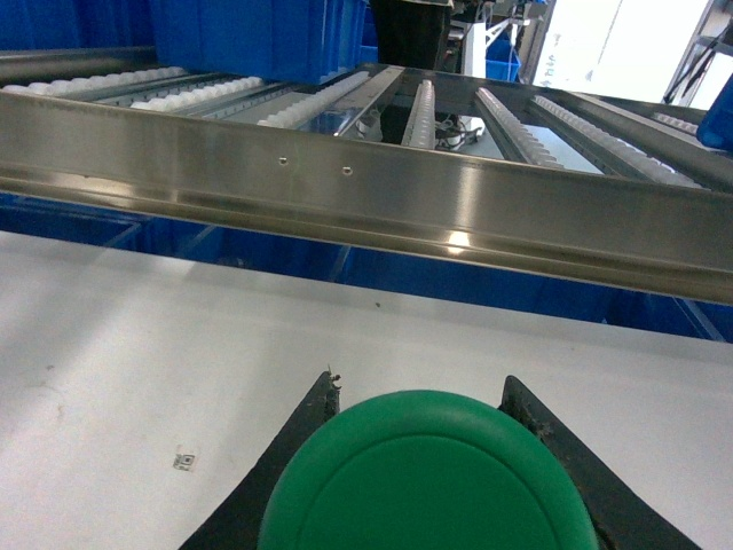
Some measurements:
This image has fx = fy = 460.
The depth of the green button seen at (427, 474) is 2.4 in.
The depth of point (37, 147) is 16.2 in.
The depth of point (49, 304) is 17.4 in.
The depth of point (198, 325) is 17.3 in.
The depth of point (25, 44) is 27.1 in.
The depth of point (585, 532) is 2.4 in.
